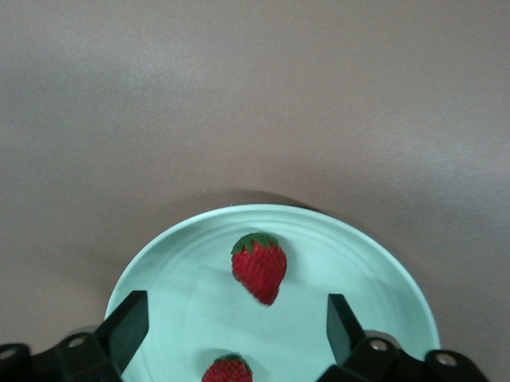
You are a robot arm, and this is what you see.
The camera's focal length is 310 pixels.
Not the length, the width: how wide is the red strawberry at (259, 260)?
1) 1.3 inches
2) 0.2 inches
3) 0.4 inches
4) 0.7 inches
1) 1.3 inches

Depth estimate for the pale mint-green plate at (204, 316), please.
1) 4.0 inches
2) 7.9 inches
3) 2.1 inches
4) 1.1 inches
2) 7.9 inches

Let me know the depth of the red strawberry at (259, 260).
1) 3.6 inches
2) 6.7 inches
2) 6.7 inches

